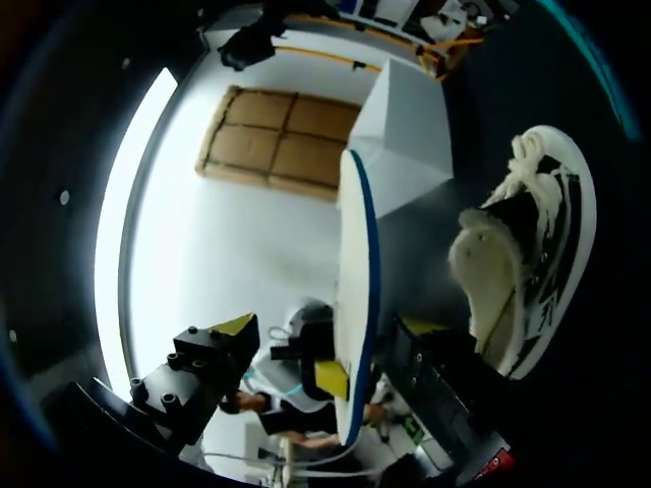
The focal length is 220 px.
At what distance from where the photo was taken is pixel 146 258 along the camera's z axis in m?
1.421

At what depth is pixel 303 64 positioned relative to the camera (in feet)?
5.043

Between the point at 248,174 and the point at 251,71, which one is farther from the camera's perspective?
the point at 251,71

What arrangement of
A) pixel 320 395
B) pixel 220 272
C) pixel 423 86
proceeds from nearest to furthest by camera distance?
pixel 320 395, pixel 423 86, pixel 220 272

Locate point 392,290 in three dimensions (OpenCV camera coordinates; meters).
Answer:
(0.152, 0.113, 0.463)

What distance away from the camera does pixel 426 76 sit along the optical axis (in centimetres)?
35.3

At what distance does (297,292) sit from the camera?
1531 millimetres

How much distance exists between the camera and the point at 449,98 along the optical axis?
333 millimetres

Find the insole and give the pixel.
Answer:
[356,295]

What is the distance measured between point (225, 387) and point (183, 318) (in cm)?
188.1

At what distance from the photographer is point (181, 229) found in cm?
145.3

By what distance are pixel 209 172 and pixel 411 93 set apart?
1.460 meters

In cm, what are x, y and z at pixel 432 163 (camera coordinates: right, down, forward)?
(18.1, -13.0, 31.4)

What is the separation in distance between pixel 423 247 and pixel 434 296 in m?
0.104

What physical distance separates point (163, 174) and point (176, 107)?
738 millimetres

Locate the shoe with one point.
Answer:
[524,264]

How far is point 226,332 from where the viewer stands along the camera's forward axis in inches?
3.28

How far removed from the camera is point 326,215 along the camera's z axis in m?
1.547

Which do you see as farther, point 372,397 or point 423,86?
point 372,397
